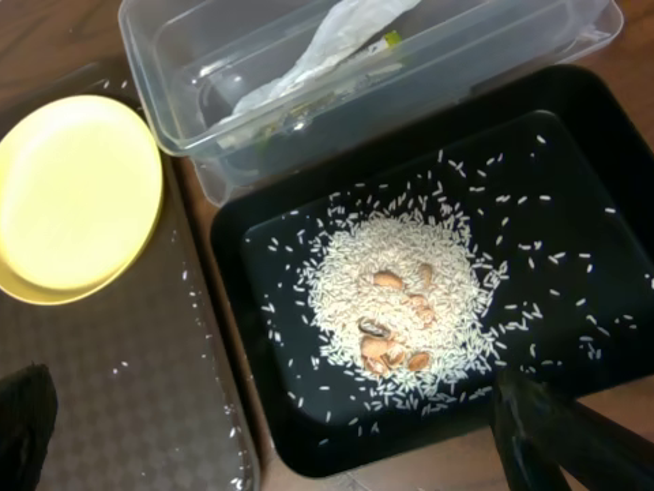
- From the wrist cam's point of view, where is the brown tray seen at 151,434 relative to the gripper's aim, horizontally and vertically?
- Left by 3.4 in; down by 7.6 in
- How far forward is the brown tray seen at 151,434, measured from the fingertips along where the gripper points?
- About 6.5 in
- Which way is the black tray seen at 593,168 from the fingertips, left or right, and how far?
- Right by 8.5 in
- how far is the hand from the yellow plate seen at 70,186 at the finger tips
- About 13.9 in
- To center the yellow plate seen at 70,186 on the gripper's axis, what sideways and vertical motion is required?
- Left by 7.0 in; down by 1.8 in
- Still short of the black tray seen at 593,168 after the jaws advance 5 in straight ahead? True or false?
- True
